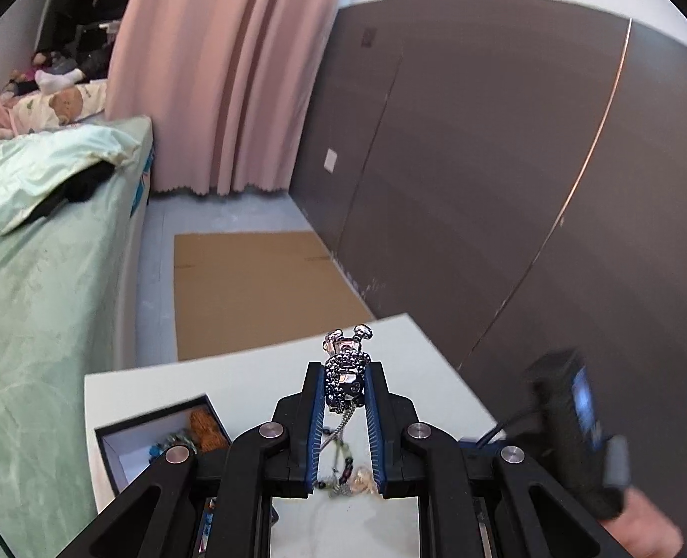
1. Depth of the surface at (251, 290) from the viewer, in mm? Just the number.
1067
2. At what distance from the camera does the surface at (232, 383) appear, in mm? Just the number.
294
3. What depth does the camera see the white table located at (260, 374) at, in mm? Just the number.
315
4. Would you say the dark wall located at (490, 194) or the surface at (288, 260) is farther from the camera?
surface at (288, 260)
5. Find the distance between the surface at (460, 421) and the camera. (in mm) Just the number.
324
